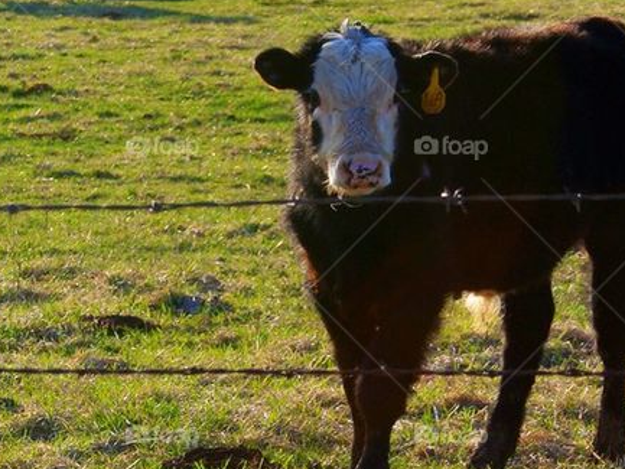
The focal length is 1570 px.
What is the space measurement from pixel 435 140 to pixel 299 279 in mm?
3253

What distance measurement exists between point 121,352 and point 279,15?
497 inches

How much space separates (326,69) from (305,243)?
0.65 m

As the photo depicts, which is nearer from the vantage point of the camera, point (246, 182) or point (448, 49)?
point (448, 49)

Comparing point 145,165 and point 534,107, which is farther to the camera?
point 145,165

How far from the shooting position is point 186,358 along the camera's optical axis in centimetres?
759

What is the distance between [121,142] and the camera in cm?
1332

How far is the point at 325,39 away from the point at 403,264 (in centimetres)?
93

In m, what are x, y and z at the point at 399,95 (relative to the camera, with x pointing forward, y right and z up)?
(5.83, 0.32, 0.52)

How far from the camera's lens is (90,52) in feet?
57.1

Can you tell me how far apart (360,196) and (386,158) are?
17 cm

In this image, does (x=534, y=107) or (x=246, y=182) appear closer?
(x=534, y=107)

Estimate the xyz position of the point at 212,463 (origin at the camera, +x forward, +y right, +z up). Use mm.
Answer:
(6217, -389, -902)

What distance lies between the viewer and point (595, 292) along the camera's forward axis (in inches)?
258

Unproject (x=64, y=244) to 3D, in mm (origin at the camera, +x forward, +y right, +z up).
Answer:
(10052, -1567, -63)

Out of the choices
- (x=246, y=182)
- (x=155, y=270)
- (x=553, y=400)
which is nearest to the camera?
(x=553, y=400)

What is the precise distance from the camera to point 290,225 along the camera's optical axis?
597 centimetres

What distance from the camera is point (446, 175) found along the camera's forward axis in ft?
19.6

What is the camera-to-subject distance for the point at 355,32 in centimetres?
597

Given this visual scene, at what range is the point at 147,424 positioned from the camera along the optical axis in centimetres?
670

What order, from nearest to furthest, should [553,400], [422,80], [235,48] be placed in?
[422,80], [553,400], [235,48]

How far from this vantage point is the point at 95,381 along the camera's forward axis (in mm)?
7329

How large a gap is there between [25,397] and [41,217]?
3924 mm
